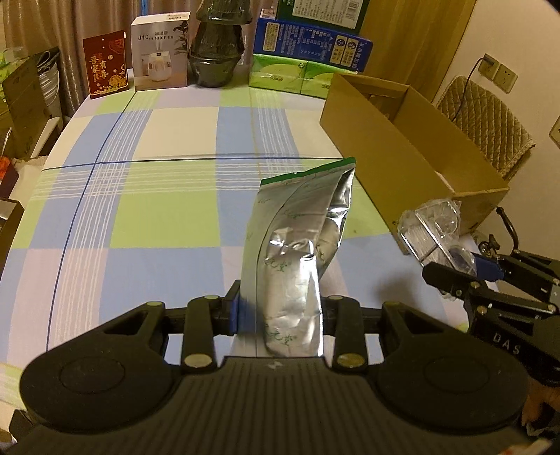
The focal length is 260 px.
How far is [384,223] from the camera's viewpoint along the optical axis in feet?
1.281

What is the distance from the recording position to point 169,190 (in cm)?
36.1

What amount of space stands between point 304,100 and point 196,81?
27.5 centimetres

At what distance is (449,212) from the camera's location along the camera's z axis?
7.59 inches

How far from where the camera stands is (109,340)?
0.060 metres

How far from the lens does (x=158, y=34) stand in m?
0.423

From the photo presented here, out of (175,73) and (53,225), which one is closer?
(53,225)

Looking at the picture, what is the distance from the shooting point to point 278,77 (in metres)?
0.572

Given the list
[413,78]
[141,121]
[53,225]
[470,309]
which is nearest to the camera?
[470,309]

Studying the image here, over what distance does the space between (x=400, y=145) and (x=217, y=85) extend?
1.507ft

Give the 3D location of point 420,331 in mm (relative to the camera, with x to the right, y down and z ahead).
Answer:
(52, 39, 77)

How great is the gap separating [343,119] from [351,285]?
11.97 inches

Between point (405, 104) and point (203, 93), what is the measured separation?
0.481 metres

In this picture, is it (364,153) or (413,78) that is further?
(413,78)

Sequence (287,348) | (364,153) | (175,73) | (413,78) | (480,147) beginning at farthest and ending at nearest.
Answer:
(413,78) → (480,147) → (175,73) → (364,153) → (287,348)

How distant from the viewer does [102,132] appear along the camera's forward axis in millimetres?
416

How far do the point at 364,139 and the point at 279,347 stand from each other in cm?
38.4

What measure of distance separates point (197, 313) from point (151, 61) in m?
0.616

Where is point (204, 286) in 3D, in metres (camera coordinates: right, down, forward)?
(-0.079, 0.071, 0.282)

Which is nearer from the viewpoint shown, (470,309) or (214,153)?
(470,309)

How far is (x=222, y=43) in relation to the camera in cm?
47.6

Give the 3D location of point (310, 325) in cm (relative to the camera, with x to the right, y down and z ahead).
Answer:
(1.4, 4.1, 9.9)

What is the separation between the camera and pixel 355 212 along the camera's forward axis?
0.394 metres
